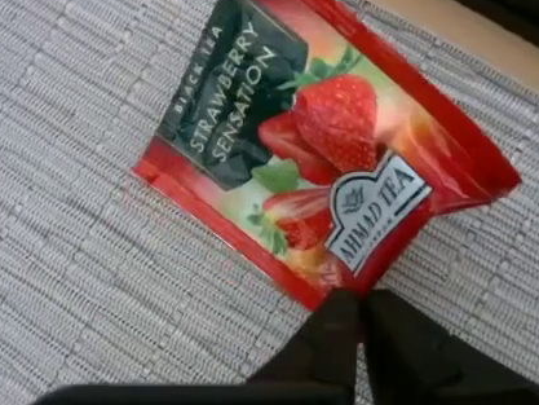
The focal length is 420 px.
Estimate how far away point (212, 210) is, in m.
0.10
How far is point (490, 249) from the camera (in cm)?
10.2
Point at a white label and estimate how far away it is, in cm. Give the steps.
Pixel: (374, 197)
Opposite edges: (327, 248), (405, 163)
Size in pixels = sqrt((405 - 327)^2 + (248 - 163)^2) = 115 px
Actual size: about 2.6 cm
Distance from the camera = focal length * actual size / size in pixels = 420 * 2.6 / 115 = 9.5 cm
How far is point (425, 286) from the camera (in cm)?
10.4
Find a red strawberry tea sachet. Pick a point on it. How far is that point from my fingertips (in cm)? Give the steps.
Where the fingertips would meet: pixel (358, 298), depth: about 10.9 cm
Red strawberry tea sachet: pixel (313, 152), depth: about 9.7 cm
Ahead = object depth - fingertip depth = 9.7 - 10.9 = -1.2 cm
Right of the fingertips: about -1.1 cm
Down from the fingertips: about -3.6 cm
Straight-line distance = sqrt(ahead^2 + right^2 + down^2) = sqrt((-1.2)^2 + (-1.1)^2 + (-3.6)^2) = 4.0 cm
